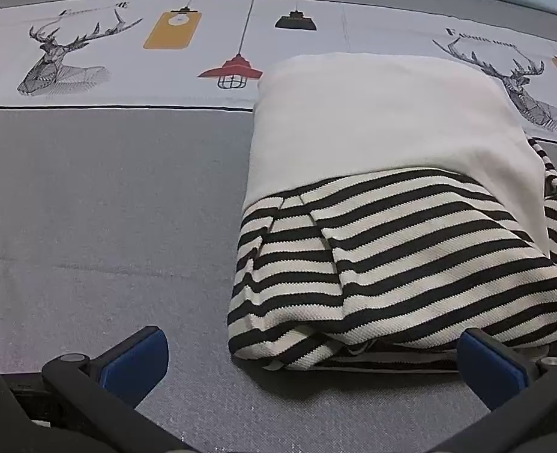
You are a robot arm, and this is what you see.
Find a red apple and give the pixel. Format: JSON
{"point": null}

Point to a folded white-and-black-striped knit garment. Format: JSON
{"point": [406, 212]}

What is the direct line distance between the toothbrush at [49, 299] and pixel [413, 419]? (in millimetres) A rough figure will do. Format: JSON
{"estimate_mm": null}

